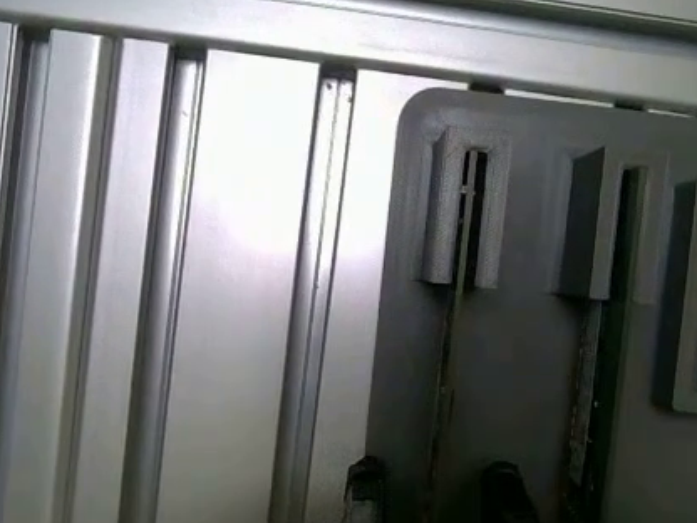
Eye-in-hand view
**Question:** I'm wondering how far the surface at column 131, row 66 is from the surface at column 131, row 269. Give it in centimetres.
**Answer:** about 5.3 centimetres

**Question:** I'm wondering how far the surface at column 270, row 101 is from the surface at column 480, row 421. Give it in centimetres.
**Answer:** about 10.0 centimetres

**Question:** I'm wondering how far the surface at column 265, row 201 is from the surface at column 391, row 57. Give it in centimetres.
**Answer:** about 5.1 centimetres

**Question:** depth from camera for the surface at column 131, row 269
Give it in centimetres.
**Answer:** about 17.7 centimetres

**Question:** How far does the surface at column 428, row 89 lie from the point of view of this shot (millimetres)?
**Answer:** about 171 millimetres

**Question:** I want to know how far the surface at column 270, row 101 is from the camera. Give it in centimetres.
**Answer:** about 17.8 centimetres

